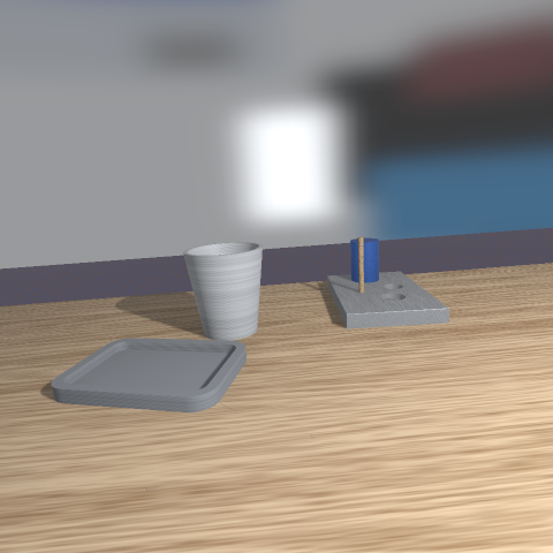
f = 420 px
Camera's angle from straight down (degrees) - 77 deg
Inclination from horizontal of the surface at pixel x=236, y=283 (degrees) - 82 deg
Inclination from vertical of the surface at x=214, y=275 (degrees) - 8 deg
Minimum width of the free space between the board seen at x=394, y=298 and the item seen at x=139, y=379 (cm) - 9.6cm
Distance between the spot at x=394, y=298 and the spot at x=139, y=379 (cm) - 24.7cm
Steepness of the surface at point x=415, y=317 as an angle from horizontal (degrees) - 90 deg
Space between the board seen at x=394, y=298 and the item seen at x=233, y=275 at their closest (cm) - 7.6cm
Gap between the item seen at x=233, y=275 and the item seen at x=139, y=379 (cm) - 2.1cm
